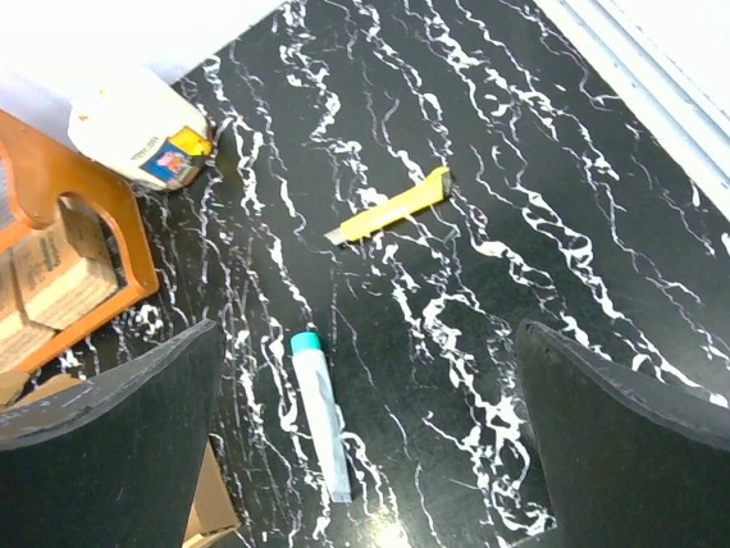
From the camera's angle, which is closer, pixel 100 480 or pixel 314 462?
pixel 100 480

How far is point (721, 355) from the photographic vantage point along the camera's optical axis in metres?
0.383

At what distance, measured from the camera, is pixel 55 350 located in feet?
2.062

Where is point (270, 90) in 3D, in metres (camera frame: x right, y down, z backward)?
(-0.122, -0.238, -0.651)

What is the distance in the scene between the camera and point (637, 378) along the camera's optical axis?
3.89 inches

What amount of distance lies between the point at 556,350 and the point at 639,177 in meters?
0.399

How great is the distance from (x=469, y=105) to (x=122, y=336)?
0.494 m

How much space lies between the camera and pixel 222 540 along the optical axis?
1.631 feet

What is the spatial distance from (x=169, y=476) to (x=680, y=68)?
541 millimetres

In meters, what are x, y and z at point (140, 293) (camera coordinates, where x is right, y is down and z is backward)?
(-0.266, 0.024, -0.599)

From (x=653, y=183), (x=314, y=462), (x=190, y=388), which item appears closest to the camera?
(x=190, y=388)

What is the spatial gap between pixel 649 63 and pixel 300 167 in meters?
0.380

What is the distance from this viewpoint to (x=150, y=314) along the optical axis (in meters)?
0.618

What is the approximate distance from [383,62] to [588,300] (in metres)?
0.364

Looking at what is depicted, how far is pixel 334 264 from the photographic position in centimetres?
53.9

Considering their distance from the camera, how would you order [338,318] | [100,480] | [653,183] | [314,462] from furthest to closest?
1. [338,318]
2. [314,462]
3. [653,183]
4. [100,480]

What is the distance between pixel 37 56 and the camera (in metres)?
0.635

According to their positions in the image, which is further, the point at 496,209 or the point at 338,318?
the point at 338,318

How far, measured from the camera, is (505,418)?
1.413ft

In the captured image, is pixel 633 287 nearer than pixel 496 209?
Yes

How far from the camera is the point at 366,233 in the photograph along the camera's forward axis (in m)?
0.530

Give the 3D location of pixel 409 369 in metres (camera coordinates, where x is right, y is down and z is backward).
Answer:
(0.042, 0.090, -0.475)

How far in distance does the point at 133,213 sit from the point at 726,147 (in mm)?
664
